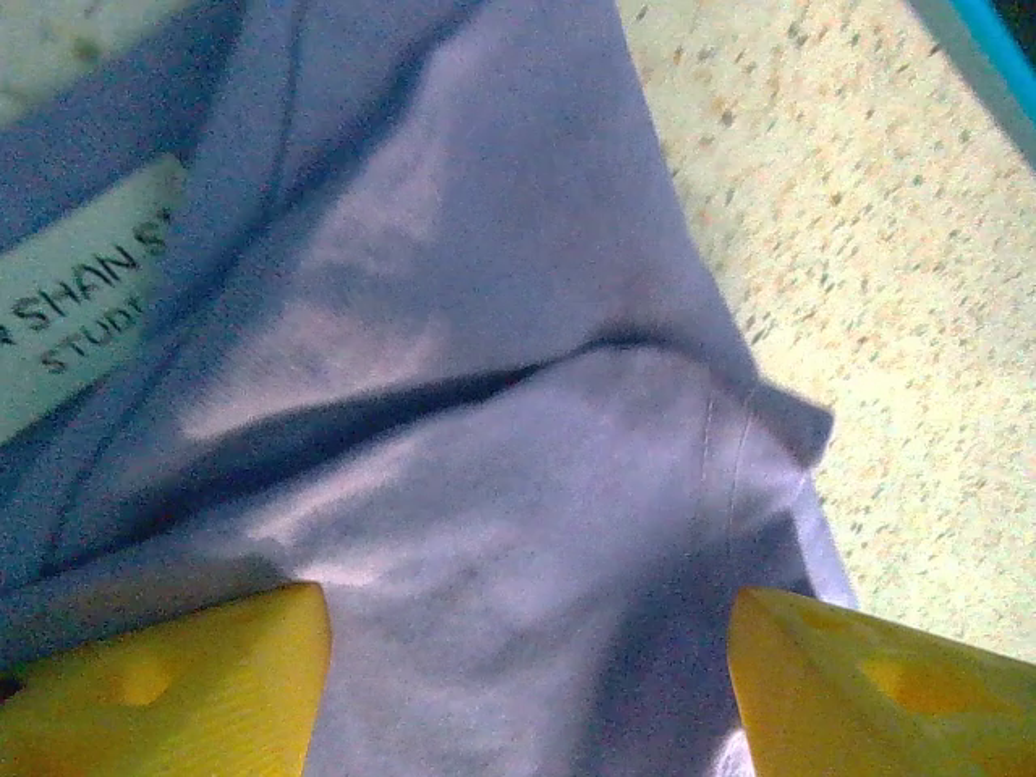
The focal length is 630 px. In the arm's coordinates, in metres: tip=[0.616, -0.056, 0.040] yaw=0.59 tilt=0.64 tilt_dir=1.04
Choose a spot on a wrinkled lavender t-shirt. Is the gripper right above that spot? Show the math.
Wrinkled lavender t-shirt: pixel (488, 488)
Going straight down, the gripper lands at: (451, 554)
Offset right in the image ~ 0.007 m
Offset up in the image ~ 0.011 m
Image right, in the arm's axes = (cos(yaw), sin(yaw)) = (cos(0.59), sin(0.59)) = (0.831, 0.556)
Image up, in the arm's axes = (-sin(yaw), cos(yaw)) = (-0.556, 0.831)
Move = offset right * image right + offset up * image up = 0.007 * (0.831, 0.556) + 0.011 * (-0.556, 0.831) = (0.000, 0.013) m
Goal = tip + move = (0.616, -0.056) + (0.000, 0.013) = (0.616, -0.043) m
Length of the move = sqrt(0.000**2 + 0.013**2) = 0.013 m
Lined up (within 0.02 m)? 0.013 < 0.02, so yes
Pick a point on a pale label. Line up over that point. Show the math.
Pale label: pixel (81, 309)
Going straight down, the gripper lands at: (451, 554)
Offset right in the image ~ -0.050 m
Offset up in the image ~ 0.046 m
Image right, in the arm's axes = (cos(yaw), sin(yaw)) = (cos(0.59), sin(0.59)) = (0.831, 0.556)
Image up, in the arm's axes = (-sin(yaw), cos(yaw)) = (-0.556, 0.831)
Move = offset right * image right + offset up * image up = -0.050 * (0.831, 0.556) + 0.046 * (-0.556, 0.831) = (-0.067, 0.010) m
Goal = tip + move = (0.616, -0.056) + (-0.067, 0.010) = (0.549, -0.046) m
Length of the move = sqrt((-0.067)**2 + 0.010**2) = 0.068 m
Lined up to begin with (within 0.02 m)? 0.068 >= 0.02, so no
